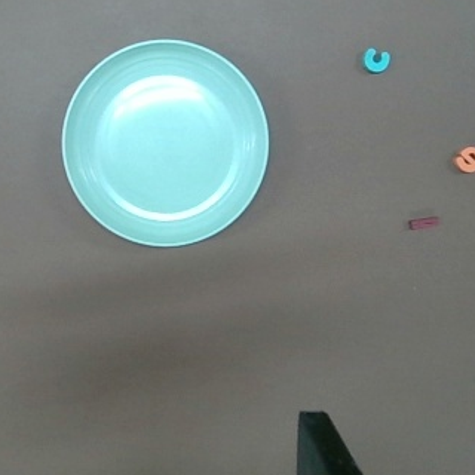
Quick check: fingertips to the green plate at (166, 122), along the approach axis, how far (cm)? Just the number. 41
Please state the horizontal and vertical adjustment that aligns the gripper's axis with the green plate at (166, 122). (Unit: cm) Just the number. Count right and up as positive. [1, 11]
